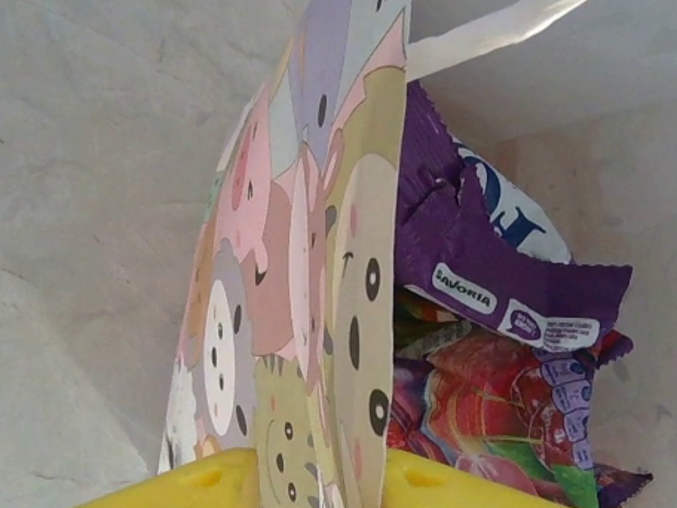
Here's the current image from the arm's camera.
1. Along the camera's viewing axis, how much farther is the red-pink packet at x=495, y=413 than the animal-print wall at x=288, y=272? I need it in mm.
72 millimetres
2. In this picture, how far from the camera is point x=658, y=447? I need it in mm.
210 millimetres
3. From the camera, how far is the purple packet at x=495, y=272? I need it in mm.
183 millimetres
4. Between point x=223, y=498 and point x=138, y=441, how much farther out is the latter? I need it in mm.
234 millimetres
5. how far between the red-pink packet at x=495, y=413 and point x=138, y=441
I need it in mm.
208 millimetres
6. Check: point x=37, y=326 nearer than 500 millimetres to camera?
yes
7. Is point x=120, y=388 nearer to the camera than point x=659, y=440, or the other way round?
point x=659, y=440
